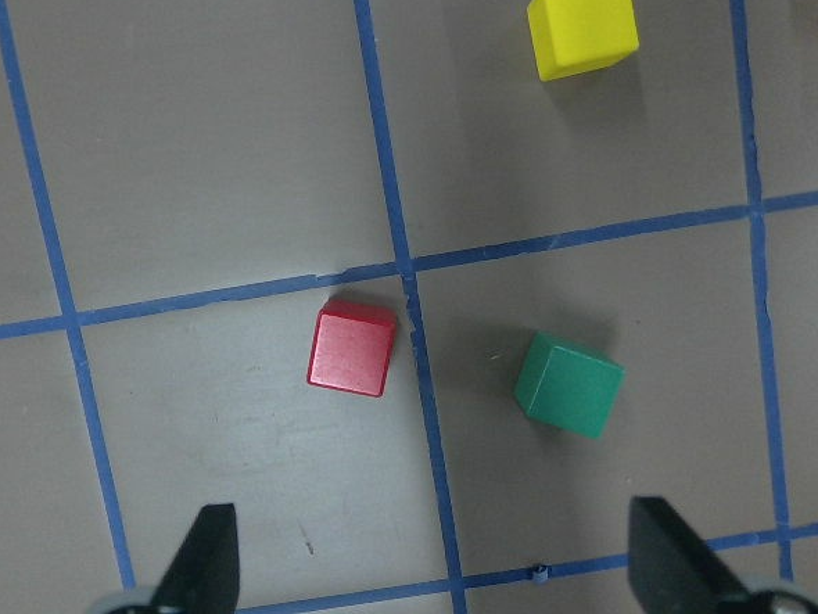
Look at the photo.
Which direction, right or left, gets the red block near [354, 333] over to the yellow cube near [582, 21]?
Right.
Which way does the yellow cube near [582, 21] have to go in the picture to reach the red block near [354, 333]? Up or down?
Down.
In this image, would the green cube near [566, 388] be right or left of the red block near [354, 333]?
Right.
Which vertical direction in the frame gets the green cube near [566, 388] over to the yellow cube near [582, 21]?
Up.
